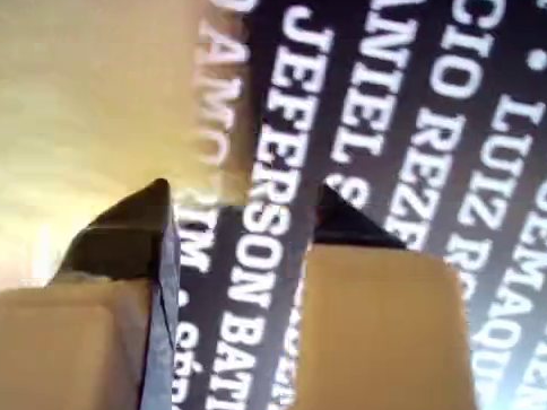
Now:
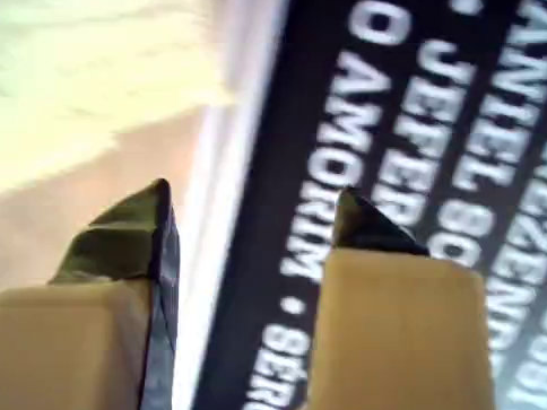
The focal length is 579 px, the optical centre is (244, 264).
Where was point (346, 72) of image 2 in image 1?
[210, 45]
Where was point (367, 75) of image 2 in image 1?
[233, 46]
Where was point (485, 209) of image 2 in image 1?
[365, 181]
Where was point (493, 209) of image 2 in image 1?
[373, 180]
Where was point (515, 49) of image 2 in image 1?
[382, 13]
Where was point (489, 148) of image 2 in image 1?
[364, 118]
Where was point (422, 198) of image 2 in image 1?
[301, 174]
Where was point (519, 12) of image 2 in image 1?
out of view
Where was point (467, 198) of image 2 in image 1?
[346, 171]
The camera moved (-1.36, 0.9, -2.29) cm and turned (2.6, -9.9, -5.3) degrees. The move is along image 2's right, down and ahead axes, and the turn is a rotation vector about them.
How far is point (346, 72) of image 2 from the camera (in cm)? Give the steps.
Same point in image 1: (210, 45)
Lens distortion: small
Without the rotation = (210, 45) rotated by (-2.6, 9.9, 5.3) degrees = (329, 75)
Parallax in x = 329 - 346 = -17 px
Pixels from centre = 329 - 244 = 85 px
Depth = (focal length * move right - pixels from centre * move ahead) / parallax = (579 * (-1.36) - 85 * (-2.29)) / (-17) = (-787.44 - (-194.65)) / (-17) = -592.79 / (-17) = 34.9 cm
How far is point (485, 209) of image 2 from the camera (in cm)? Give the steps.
Same point in image 1: (365, 181)
Lens distortion: small
Without the rotation = (365, 181) rotated by (-2.6, 9.9, 5.3) degrees = (480, 221)
Parallax in y = 221 - 209 = 12 px
Pixels from centre = 221 - 264 = -43 px
Depth = (focal length * move down - pixels from centre * move ahead) / parallax = (579 * 0.9 - (-43) * (-2.29)) / 12 = (521.1 - 98.47) / 12 = 422.63 / 12 = 35.2 cm
